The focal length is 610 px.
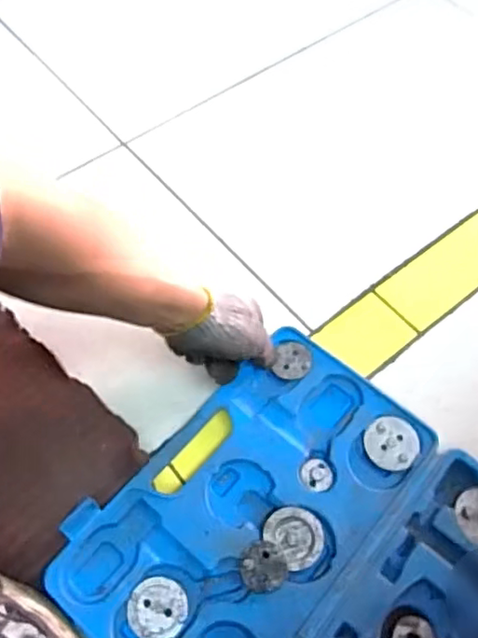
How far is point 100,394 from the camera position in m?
0.625

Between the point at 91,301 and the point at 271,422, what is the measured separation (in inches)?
9.78

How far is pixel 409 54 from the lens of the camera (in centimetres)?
96.2

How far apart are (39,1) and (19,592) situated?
2.904 feet

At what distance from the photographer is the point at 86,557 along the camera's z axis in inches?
20.69

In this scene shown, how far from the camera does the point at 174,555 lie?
53.1 centimetres

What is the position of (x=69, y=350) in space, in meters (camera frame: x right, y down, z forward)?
(-0.181, 0.033, 0.643)

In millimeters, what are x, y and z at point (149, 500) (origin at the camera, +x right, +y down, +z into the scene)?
(-81, 165, 548)

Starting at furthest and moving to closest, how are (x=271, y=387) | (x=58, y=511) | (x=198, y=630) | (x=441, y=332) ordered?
(x=441, y=332) → (x=271, y=387) → (x=58, y=511) → (x=198, y=630)

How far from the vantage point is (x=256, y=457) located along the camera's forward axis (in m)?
0.580

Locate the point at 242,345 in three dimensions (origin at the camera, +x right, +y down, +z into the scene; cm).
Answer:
(0.3, 2.5, 56.3)

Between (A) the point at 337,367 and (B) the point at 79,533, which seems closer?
(B) the point at 79,533

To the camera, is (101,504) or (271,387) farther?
(271,387)

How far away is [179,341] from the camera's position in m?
0.552

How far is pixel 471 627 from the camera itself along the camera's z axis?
50.5cm

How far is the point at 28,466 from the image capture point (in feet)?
1.889

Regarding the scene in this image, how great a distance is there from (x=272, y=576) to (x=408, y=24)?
0.865 meters

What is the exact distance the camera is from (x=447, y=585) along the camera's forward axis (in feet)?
1.724

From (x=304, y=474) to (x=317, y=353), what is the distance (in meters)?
0.128

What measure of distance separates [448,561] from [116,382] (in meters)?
0.356

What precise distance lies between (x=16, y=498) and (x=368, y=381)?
36.3 cm

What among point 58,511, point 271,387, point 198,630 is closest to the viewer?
point 198,630

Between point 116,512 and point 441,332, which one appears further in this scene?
point 441,332
